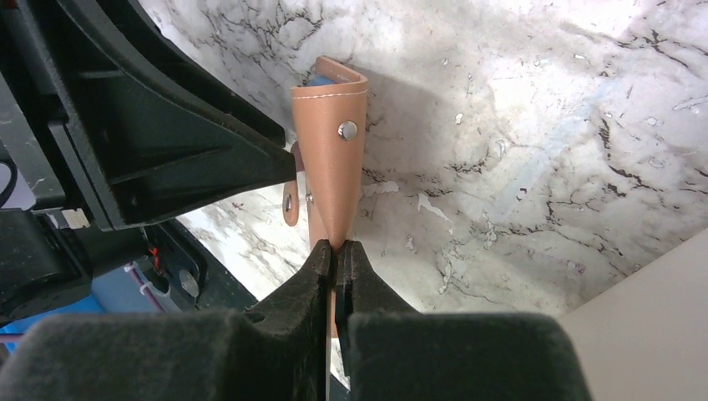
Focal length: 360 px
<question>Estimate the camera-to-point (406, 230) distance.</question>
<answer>approx. 18.9 centimeters</answer>
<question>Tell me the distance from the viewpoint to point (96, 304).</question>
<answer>approx. 61.1 centimeters</answer>
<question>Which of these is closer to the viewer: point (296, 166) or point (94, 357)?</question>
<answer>point (94, 357)</answer>
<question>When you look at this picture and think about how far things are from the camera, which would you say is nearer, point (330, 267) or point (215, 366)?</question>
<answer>point (215, 366)</answer>
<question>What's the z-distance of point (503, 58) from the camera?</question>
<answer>approx. 13.5 centimeters</answer>
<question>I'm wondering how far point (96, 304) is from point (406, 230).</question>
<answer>approx. 65.2 centimeters</answer>
